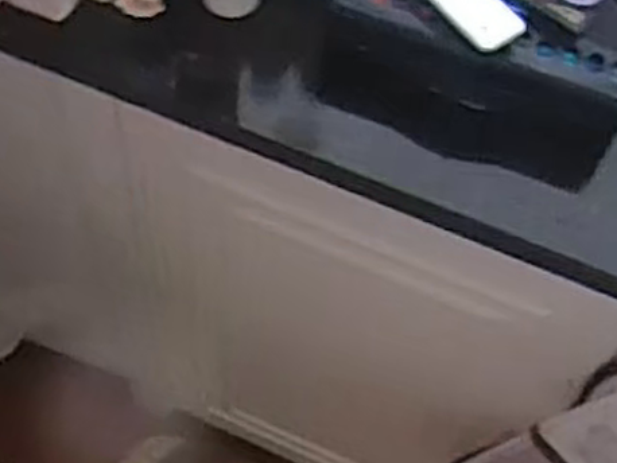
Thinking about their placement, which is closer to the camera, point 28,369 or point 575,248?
point 575,248

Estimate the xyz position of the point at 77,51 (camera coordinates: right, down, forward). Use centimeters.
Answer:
(-18.3, -14.3, 78.3)

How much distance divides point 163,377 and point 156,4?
0.657 metres

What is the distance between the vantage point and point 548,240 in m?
0.704

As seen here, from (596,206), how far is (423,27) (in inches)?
6.84

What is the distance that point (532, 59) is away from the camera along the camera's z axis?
0.690m

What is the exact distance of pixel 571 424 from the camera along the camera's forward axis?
789 mm

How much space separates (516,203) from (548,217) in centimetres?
2.4

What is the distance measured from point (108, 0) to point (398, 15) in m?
0.226

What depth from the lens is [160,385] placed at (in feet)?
4.278

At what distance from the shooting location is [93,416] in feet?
4.745

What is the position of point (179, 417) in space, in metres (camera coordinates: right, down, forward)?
(-0.185, 0.267, 1.454)

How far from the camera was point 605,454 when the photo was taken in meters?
0.777

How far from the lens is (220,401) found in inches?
52.11

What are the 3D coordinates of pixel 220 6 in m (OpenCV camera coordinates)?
(-0.067, -0.172, 0.758)

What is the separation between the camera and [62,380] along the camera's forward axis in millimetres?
1432

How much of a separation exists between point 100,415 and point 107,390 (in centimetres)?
3.5

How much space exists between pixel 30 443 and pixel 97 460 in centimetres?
10.0

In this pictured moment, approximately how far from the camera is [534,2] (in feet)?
2.291
